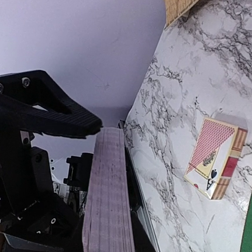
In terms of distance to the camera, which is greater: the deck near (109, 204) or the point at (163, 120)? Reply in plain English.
From the camera's viewpoint, the farther of the deck near (109, 204) and the point at (163, 120) is the point at (163, 120).
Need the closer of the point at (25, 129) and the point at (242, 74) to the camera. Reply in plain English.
Of the point at (25, 129) and the point at (242, 74), the lower depth value goes to the point at (25, 129).
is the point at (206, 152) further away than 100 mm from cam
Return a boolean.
true
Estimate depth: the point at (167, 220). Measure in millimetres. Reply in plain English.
The distance between the lens and the point at (167, 220) is 308 mm.
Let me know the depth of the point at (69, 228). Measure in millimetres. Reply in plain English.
The point at (69, 228) appears at a camera distance of 153 mm.
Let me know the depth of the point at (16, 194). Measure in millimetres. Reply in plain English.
The camera is separated from the point at (16, 194) by 146 mm.
